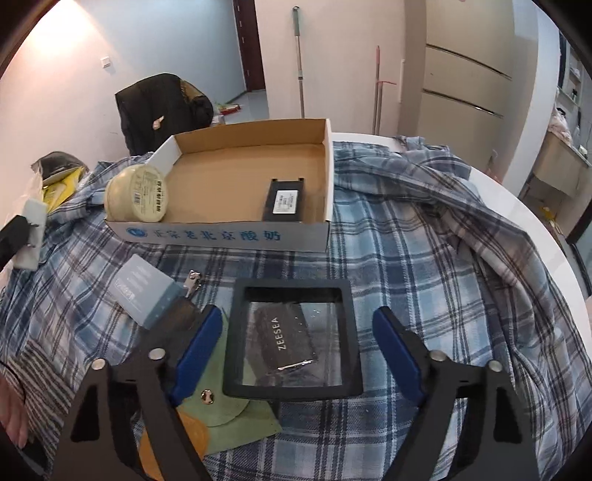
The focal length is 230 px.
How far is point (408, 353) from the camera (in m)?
0.069
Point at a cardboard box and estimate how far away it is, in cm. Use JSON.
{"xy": [218, 181], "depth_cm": 26.4}
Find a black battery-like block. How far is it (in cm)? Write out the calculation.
Pixel: (284, 202)
Opposite edges: (267, 199), (303, 199)
Size in pixels = 303 - 267 = 36 px
Physical size ≈ 3.4 cm
Distance from the camera = focal length × physical size / size in pixels = 230 × 3.4 / 36 = 21.7 cm
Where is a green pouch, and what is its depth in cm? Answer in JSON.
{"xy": [235, 421], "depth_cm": 10.8}
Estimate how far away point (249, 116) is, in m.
2.496
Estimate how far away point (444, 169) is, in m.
0.219
